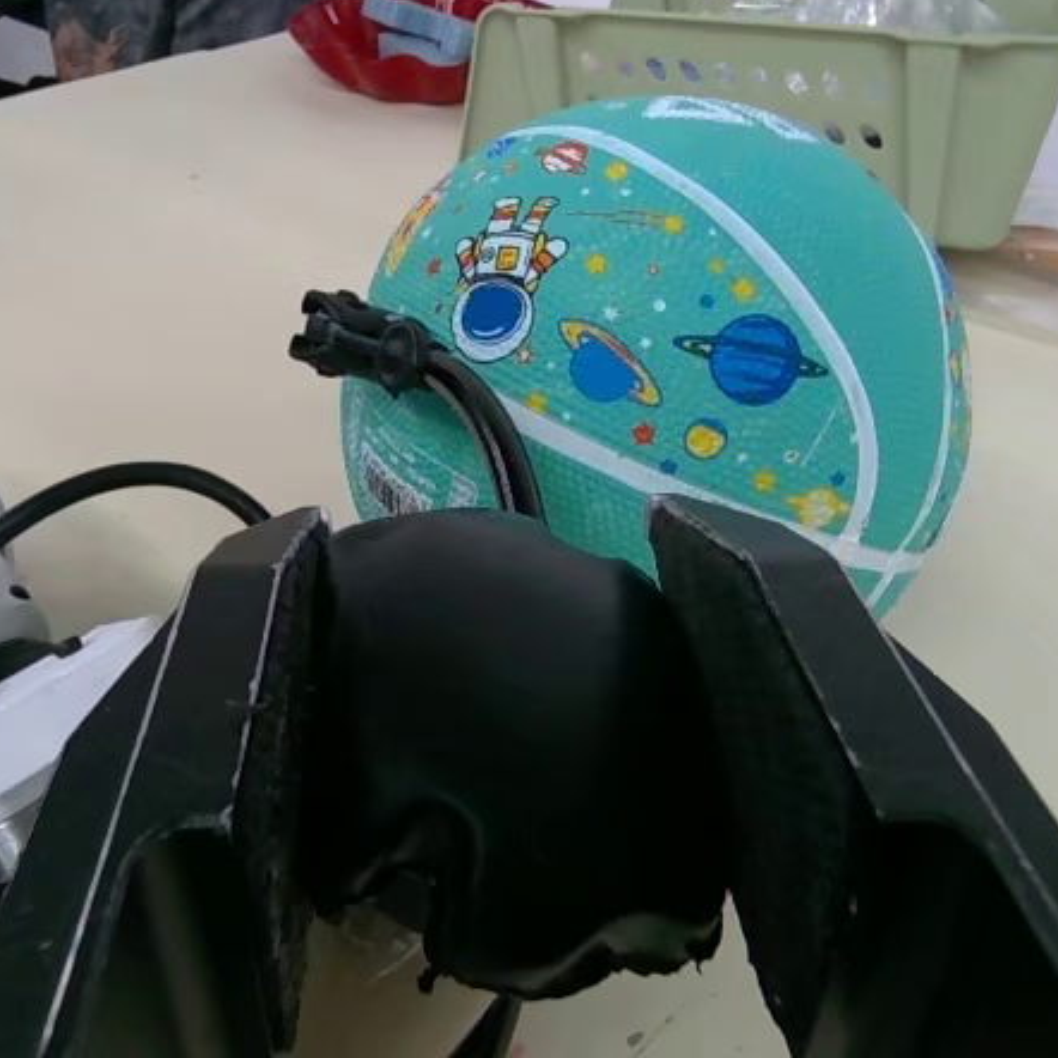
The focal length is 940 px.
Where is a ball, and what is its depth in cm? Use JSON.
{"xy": [697, 305], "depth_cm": 20.7}
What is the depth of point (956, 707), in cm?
6.2
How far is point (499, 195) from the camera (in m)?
0.241
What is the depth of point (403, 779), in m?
0.073
